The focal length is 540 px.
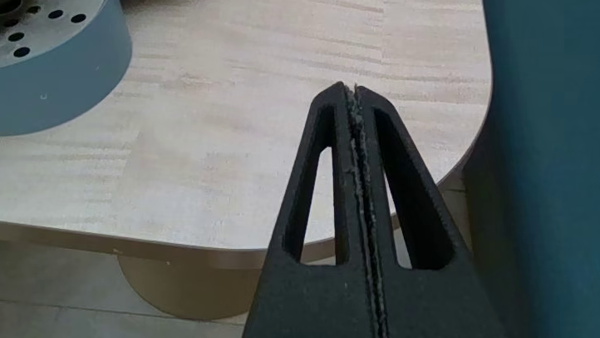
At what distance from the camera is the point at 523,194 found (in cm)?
65.9

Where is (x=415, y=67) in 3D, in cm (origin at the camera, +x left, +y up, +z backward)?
(-7.2, 6.4, -33.3)

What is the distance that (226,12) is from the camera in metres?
0.360

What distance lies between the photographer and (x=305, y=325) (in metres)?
0.075

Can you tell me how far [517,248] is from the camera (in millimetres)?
638

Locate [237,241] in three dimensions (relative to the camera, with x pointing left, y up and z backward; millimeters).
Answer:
(31, -35, -264)

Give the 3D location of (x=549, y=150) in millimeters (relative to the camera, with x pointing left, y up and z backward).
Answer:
(-318, 24, -678)

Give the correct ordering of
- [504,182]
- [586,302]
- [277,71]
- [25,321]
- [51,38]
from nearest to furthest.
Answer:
[51,38] → [277,71] → [586,302] → [504,182] → [25,321]

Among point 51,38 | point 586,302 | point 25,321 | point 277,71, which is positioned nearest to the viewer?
point 51,38

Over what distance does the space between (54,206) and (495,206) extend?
590mm

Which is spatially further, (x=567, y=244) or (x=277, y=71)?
(x=567, y=244)

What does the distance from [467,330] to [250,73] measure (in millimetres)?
271

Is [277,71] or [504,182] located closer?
[277,71]

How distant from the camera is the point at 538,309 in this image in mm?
585

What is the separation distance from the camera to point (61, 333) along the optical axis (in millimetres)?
1010

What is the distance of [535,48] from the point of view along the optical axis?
2.585 ft

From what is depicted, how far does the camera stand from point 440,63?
33.7cm

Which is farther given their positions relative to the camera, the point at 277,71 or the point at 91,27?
the point at 277,71

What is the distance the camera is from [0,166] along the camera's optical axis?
28.4 cm

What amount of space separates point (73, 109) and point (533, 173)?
55.6 cm

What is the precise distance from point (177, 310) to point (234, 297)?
11.0cm

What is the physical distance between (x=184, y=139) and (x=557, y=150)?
1.792 feet

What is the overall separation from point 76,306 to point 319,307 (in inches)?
42.52
